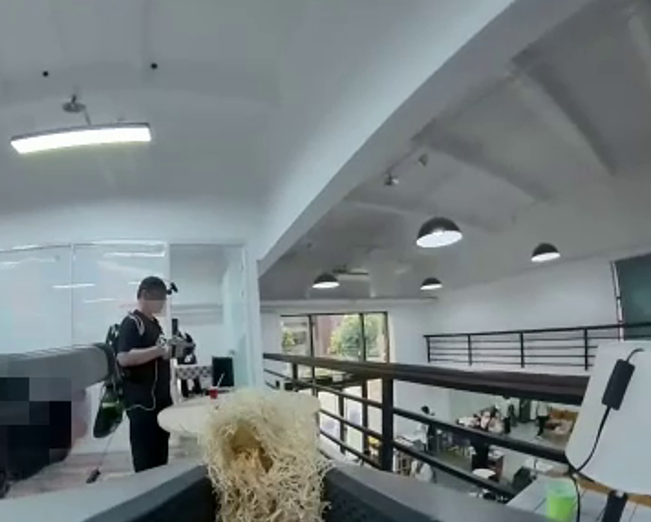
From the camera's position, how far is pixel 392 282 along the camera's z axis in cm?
631.6

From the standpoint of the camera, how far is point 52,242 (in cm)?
223.6

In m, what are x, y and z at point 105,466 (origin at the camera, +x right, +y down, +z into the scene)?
(-1.984, 1.806, 1.548)

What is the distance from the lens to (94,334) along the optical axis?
2219 mm

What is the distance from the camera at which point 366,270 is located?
6.101 meters

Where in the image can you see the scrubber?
[267,493]

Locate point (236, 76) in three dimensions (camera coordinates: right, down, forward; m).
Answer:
(-0.760, -1.819, 2.452)

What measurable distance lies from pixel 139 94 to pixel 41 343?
110.55 inches

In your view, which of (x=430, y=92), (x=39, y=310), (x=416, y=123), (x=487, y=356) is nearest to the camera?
(x=430, y=92)

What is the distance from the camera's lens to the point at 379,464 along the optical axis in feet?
4.175

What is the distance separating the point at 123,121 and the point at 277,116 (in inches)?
64.55

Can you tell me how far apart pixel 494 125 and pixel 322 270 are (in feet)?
13.941

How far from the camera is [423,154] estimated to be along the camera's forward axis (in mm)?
3582

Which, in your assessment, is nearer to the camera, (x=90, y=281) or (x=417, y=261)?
(x=90, y=281)

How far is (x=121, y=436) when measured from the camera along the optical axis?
1967mm

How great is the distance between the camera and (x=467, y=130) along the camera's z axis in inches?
141.26

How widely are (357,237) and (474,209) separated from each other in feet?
8.300

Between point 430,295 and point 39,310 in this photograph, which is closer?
point 39,310
